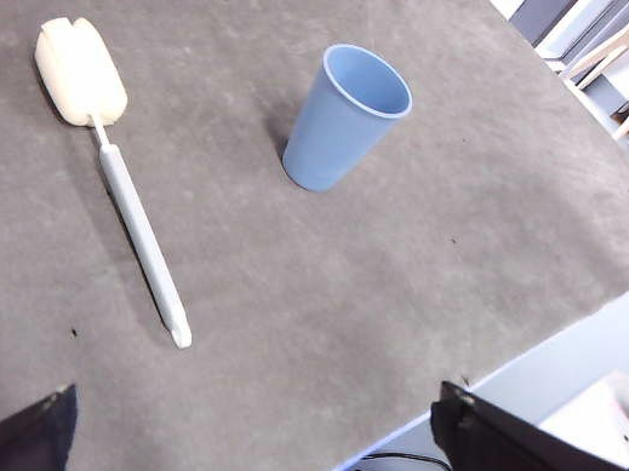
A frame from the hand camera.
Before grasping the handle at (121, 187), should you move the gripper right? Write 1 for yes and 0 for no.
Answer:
0
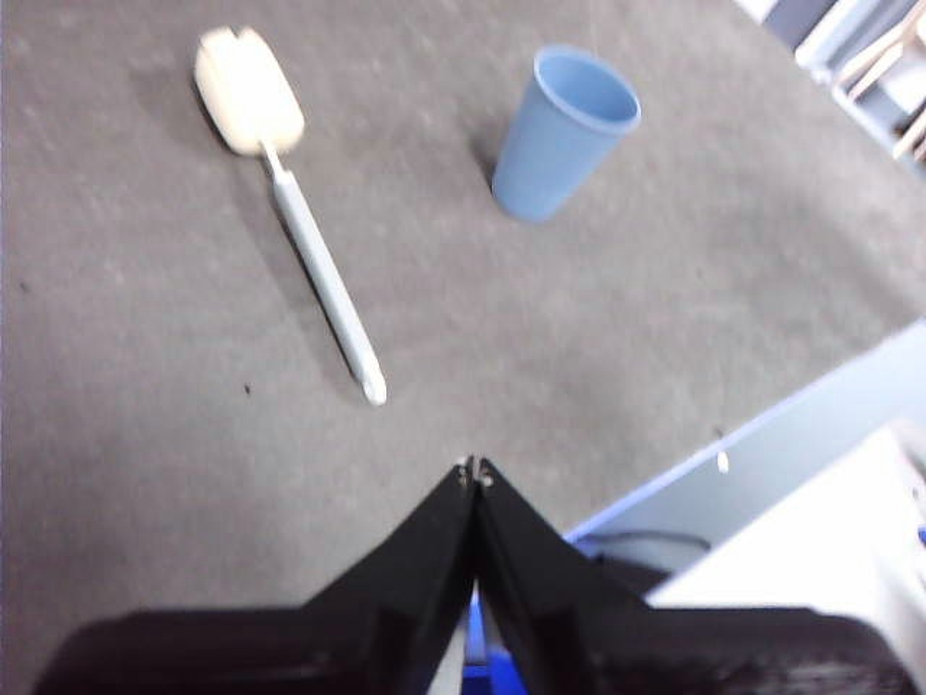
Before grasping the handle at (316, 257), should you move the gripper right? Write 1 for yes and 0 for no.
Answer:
0
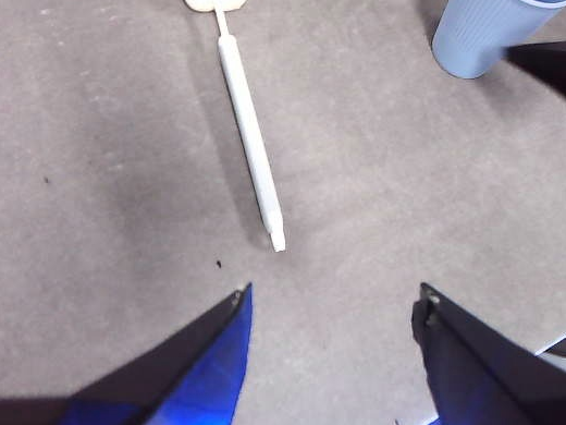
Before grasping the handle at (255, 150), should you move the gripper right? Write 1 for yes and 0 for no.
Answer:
0
